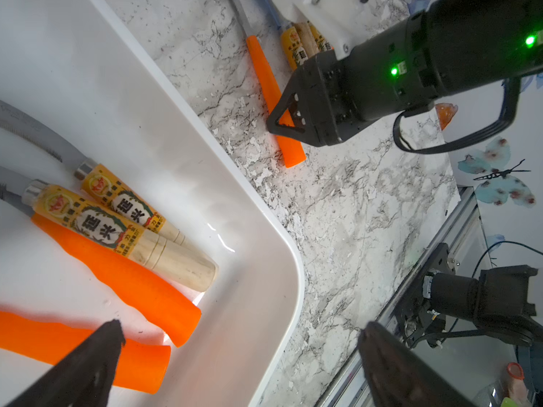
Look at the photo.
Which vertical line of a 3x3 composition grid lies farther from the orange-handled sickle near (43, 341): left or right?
right
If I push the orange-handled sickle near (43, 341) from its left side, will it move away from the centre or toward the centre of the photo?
toward the centre
